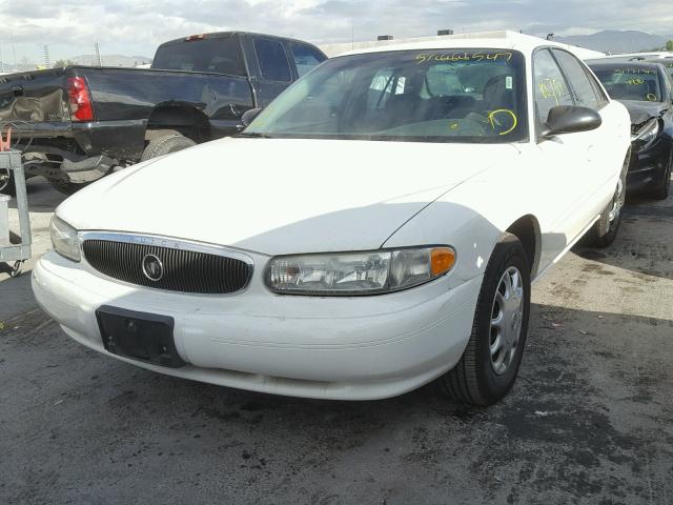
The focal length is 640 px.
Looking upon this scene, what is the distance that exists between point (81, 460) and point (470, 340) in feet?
5.17

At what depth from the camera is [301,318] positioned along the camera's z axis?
2178 mm

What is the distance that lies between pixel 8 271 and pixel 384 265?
12.7 feet

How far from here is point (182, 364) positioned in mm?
2371

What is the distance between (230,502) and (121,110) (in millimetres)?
4721

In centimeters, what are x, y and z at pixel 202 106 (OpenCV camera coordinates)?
(-143, -155, 686)

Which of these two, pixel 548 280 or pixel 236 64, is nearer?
pixel 548 280

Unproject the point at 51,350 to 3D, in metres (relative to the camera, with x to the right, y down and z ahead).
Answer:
(-1.57, 0.54, 3.54)

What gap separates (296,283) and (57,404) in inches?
57.0

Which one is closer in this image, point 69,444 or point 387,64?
point 69,444

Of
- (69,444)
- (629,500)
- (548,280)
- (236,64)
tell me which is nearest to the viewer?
(629,500)

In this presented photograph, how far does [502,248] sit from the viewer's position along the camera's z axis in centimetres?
263

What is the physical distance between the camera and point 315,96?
12.8 feet

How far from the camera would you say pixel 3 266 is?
5.11 metres

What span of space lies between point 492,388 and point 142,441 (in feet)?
4.77

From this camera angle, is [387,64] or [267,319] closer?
[267,319]

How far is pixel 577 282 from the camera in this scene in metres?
4.54

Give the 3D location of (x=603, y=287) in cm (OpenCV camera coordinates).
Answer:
(183, 24, 443)

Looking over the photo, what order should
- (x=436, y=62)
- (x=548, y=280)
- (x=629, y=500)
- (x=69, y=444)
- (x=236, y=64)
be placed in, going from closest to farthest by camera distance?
(x=629, y=500) < (x=69, y=444) < (x=436, y=62) < (x=548, y=280) < (x=236, y=64)

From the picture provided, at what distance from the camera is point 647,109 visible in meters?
6.75

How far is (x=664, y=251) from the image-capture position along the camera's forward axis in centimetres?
523

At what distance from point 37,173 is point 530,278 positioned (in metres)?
5.10

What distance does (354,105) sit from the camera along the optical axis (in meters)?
3.68
